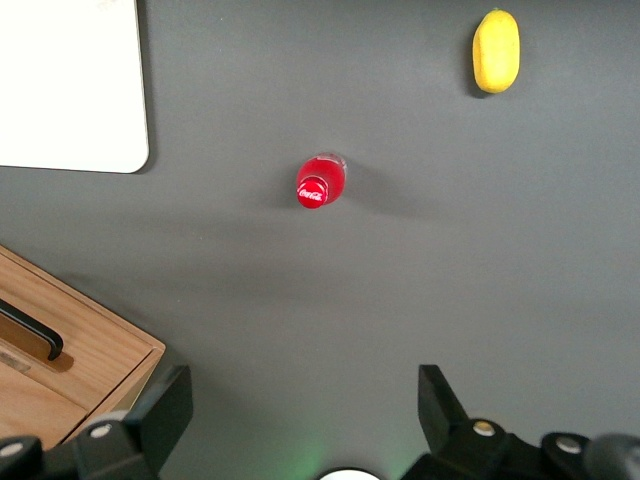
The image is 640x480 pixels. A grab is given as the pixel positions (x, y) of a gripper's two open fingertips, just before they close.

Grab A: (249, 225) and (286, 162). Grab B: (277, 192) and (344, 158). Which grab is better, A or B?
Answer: B

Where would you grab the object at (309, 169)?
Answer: [[297, 167], [341, 196]]

